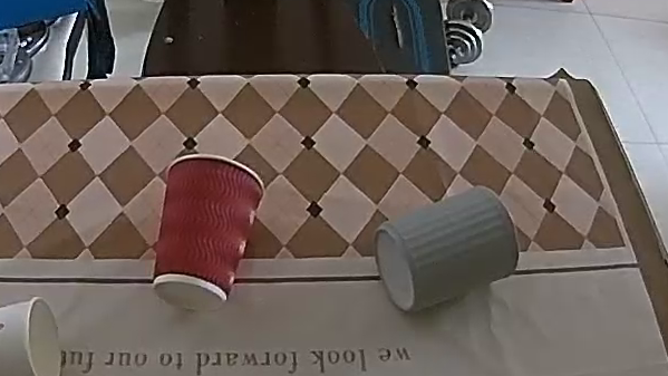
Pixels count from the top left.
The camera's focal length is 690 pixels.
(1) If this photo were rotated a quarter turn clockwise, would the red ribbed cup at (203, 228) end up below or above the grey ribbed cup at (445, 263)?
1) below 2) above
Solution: 2)
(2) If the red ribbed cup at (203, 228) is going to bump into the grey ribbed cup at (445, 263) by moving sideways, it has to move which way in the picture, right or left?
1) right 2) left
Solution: 1)
